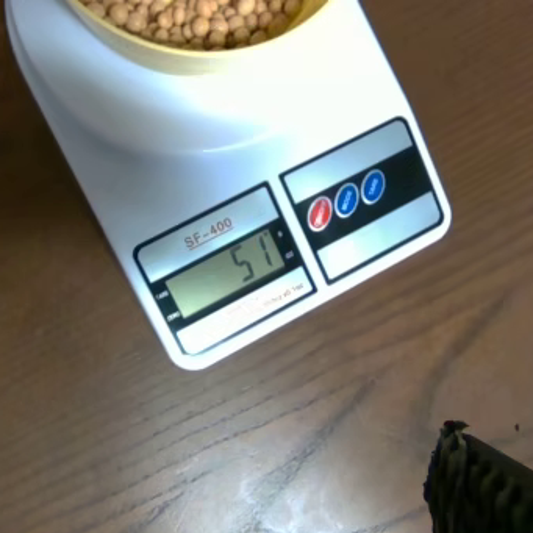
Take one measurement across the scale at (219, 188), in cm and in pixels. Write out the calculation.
Actual size ≈ 15.1 cm
Edge pixels: (84, 194), (379, 43)
Apparent size = √((379 − 84)² + (194 − 43)²) = 331 px
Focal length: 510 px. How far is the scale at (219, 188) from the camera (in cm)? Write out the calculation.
Depth = focal length × actual size / apparent size = 510 × 15.1 / 331 = 23.3 cm
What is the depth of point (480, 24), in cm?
26.6
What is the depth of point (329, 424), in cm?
24.8
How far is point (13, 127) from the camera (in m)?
0.232
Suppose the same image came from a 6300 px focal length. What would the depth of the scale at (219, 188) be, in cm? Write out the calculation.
Depth = focal length × actual size / apparent size = 6300 × 15.1 / 331 = 287.4 cm
